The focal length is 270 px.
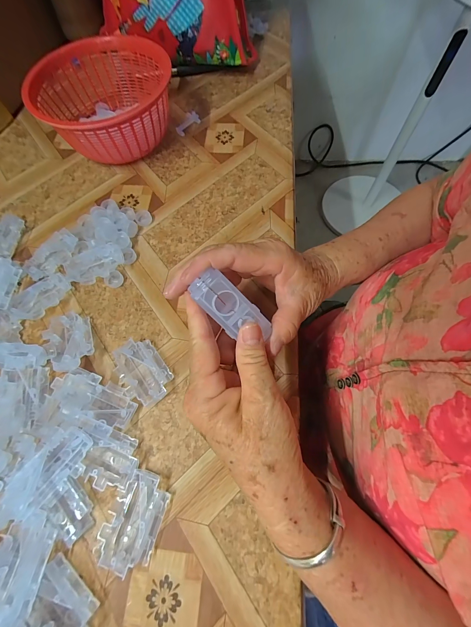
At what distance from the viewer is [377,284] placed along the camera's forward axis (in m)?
0.27

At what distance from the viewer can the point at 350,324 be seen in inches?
11.49

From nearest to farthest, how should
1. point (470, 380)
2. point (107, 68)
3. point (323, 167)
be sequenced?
point (470, 380), point (107, 68), point (323, 167)

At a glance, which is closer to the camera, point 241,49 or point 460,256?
point 460,256

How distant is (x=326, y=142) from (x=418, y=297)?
1.65m

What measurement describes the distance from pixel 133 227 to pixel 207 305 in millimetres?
216

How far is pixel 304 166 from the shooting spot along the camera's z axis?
1660 mm

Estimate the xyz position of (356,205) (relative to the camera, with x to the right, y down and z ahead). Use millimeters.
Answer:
(658, -585, 1456)

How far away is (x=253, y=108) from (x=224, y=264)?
1.297ft

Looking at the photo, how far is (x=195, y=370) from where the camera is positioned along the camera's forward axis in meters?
0.18

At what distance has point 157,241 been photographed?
0.34 metres

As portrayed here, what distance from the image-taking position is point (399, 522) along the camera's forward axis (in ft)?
0.63

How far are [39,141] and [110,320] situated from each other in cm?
36.0

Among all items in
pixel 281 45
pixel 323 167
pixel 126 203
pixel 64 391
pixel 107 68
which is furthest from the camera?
pixel 323 167

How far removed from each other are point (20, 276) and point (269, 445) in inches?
13.54

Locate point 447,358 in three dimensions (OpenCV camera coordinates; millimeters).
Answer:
(152, 32, 192)

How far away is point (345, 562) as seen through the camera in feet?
0.54

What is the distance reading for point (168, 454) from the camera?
0.821ft

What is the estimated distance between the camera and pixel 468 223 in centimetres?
21.0

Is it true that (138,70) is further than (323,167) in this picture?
No

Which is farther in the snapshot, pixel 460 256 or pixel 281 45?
pixel 281 45

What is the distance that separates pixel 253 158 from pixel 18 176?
0.35 meters

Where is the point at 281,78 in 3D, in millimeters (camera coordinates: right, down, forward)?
(83, -422, 482)
